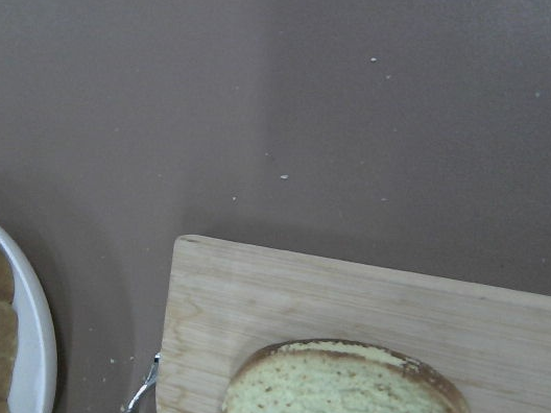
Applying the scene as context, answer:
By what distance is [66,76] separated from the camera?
28.6cm

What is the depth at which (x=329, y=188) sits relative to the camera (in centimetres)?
23.6

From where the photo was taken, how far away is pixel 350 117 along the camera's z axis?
0.234 m

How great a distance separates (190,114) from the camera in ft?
0.855

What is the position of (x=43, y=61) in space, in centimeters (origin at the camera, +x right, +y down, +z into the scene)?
(-14.0, -8.8, 29.2)

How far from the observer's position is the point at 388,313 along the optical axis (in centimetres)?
20.9

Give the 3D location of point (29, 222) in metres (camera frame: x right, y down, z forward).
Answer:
(-0.149, 0.010, 0.292)

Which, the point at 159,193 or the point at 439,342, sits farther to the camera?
the point at 159,193

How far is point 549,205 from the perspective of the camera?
0.206 m

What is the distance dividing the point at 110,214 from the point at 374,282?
0.154m

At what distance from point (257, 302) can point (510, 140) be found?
0.442 ft

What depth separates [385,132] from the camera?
0.228 m

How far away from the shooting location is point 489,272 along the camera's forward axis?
0.212m

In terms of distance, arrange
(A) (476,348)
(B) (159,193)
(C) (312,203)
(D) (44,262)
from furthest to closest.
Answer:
(D) (44,262) → (B) (159,193) → (C) (312,203) → (A) (476,348)

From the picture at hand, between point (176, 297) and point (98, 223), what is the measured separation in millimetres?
73

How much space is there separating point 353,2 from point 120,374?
23.2 cm

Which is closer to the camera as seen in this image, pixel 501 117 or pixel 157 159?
pixel 501 117

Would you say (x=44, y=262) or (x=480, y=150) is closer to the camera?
(x=480, y=150)

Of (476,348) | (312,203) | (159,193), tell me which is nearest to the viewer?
(476,348)

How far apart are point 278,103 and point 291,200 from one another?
0.050 metres

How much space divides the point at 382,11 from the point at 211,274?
0.149 meters

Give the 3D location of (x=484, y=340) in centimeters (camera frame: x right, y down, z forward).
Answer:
(8.6, 5.5, 19.6)

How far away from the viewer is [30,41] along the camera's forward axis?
29.5 centimetres
